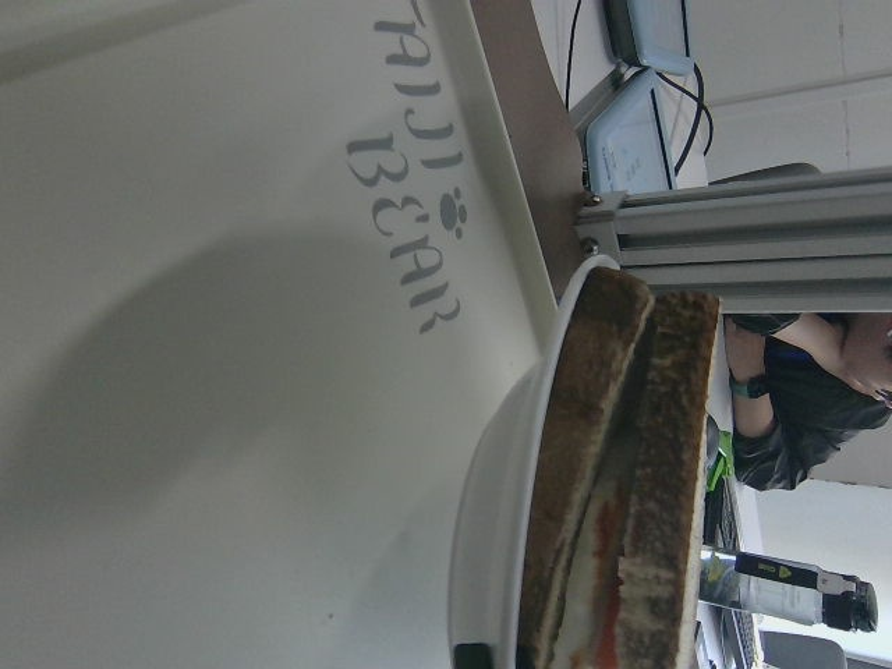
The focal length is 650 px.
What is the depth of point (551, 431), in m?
0.142
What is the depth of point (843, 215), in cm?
28.8
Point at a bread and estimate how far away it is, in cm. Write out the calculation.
Location: (627, 453)
Edges: (538, 466), (701, 479)
Size in the image = sqrt((701 - 538)^2 + (479 - 466)^2) = 164 px
Physical size ≈ 3.3 cm
Depth = focal length * physical size / size in the image = 650 * 3.3 / 164 = 13.1 cm
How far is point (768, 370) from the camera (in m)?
1.147
